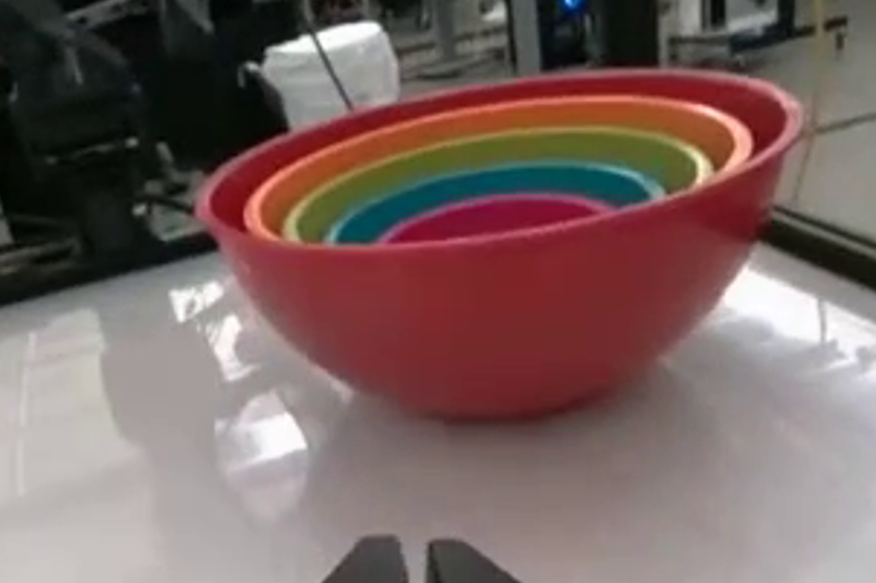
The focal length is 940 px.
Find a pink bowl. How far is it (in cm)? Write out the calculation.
Location: (491, 326)
Opposite edges: (246, 293), (767, 207)
Span in pixels = √((767 - 246)² + (293 - 207)²) = 528 px
Physical span ≈ 19.7 cm
Depth = focal length · physical span / span in pixels = 940 · 19.7 / 528 = 35.1 cm
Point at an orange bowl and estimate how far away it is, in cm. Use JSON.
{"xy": [691, 123], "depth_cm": 43.1}
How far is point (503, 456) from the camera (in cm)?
38.1
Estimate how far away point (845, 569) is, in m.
0.292
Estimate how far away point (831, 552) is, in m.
0.300
